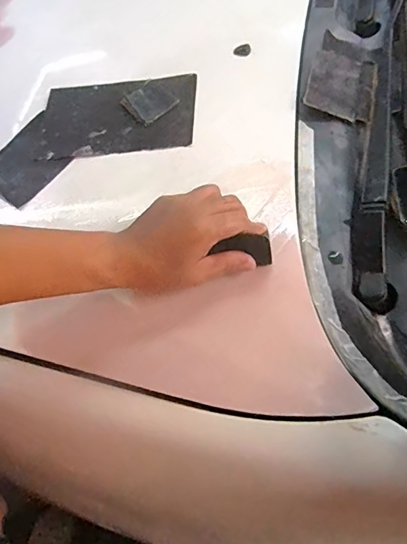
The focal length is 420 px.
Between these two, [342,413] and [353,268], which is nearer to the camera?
[342,413]

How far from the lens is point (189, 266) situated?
1.300ft

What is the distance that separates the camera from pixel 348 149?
0.515m

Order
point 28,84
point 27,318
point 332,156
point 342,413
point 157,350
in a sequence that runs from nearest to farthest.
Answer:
point 342,413
point 157,350
point 27,318
point 332,156
point 28,84

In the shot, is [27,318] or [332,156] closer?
[27,318]

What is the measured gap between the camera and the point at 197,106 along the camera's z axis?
0.553m

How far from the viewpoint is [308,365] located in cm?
39.7

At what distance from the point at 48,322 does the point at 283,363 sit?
0.248 metres

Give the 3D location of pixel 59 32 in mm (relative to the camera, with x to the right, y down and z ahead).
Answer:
(-283, -469, 781)

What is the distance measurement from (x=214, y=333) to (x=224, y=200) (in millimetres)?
130

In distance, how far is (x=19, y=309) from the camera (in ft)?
1.535

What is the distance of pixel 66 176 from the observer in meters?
0.541

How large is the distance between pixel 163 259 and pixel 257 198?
14.8 cm

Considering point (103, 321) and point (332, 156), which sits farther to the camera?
point (332, 156)

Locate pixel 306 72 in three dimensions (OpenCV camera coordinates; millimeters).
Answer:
(138, -271, 564)

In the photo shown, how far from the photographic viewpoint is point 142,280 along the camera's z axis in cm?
39.8

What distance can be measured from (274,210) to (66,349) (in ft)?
0.881

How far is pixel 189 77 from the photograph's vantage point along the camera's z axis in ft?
1.934

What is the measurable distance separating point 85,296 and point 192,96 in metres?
0.312

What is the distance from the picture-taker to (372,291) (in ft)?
1.405

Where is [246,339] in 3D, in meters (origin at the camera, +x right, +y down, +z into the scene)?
(0.040, 0.063, 0.415)

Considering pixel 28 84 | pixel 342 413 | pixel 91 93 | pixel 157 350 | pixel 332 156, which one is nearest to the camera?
pixel 342 413

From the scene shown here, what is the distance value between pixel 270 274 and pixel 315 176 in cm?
14.4
